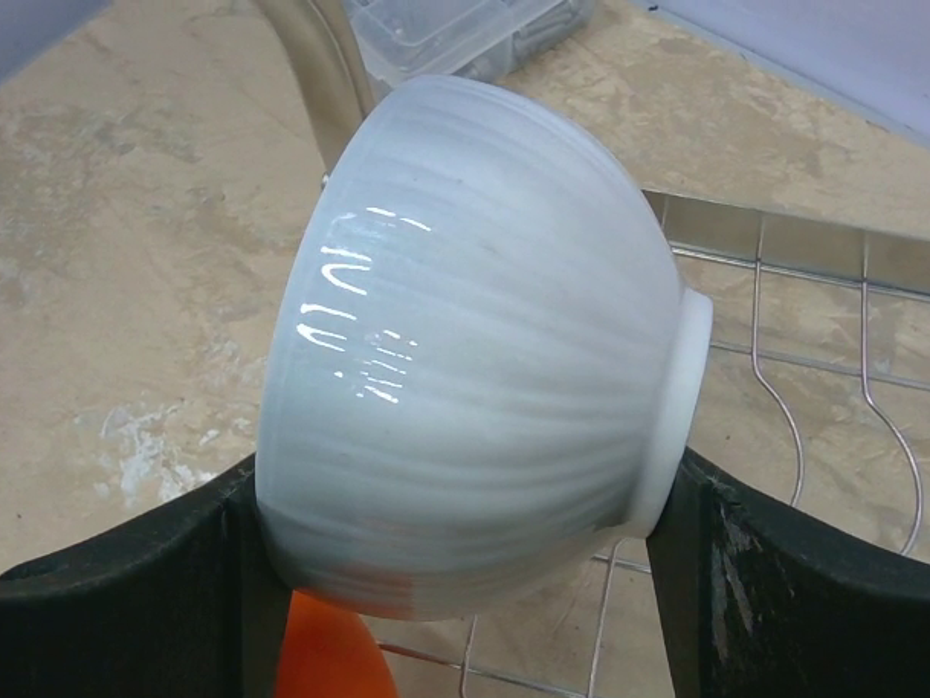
**how wide would u say the white bowl at (x=494, y=327) is
(A) 6.6cm
(B) 4.2cm**
A

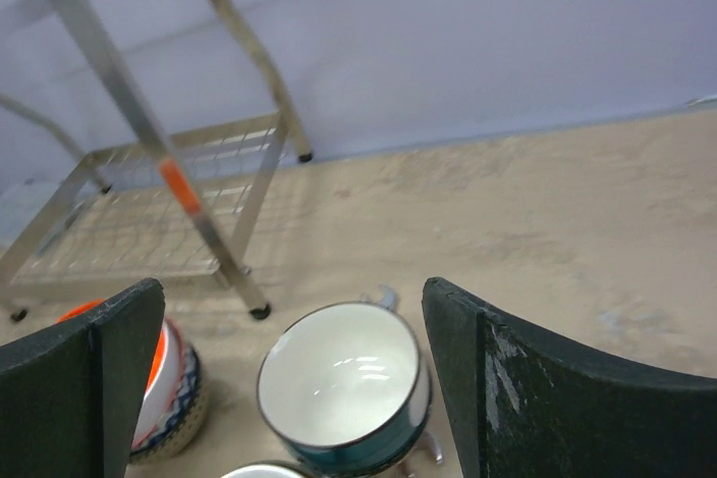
**how wide would u say the plain white bowl at (x=338, y=373) is
(A) 35.0cm
(B) 19.6cm
(C) 10.9cm
(D) 6.1cm**
C

